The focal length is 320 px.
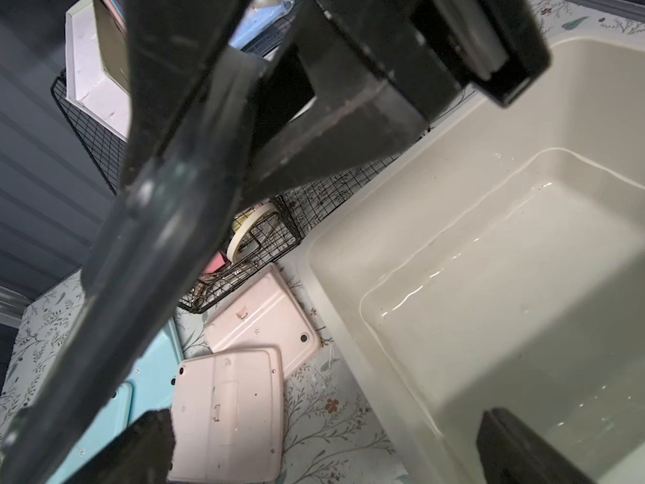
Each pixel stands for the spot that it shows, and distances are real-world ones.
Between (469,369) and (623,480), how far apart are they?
16.8 centimetres

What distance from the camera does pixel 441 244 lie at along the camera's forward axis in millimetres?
358

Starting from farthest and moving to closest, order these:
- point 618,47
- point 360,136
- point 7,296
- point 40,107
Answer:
point 7,296, point 40,107, point 618,47, point 360,136

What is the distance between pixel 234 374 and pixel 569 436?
0.296 m

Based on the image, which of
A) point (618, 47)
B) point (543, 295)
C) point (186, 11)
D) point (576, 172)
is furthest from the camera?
point (576, 172)

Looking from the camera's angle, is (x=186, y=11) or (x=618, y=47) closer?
(x=186, y=11)

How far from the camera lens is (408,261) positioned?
0.354 m

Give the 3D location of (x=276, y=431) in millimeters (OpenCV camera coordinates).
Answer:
(-46, 179, 329)

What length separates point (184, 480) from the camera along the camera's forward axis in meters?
0.347

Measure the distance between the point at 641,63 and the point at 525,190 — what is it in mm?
150

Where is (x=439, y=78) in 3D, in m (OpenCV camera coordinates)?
(0.025, -0.032, 0.069)

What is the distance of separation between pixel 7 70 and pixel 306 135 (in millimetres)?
629

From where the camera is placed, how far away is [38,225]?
2.046 feet

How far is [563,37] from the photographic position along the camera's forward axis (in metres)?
0.253

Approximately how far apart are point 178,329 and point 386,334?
0.307m

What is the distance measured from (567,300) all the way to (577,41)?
0.656ft

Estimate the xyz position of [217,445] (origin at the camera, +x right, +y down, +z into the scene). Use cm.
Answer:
(-10.4, 18.9, 32.2)

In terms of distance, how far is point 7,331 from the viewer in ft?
2.168

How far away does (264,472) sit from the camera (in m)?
0.318

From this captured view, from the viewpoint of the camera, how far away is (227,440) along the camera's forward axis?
1.043 ft

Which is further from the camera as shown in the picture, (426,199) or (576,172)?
(576,172)

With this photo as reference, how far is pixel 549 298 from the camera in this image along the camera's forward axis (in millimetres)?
301

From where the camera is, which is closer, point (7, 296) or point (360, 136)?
point (360, 136)
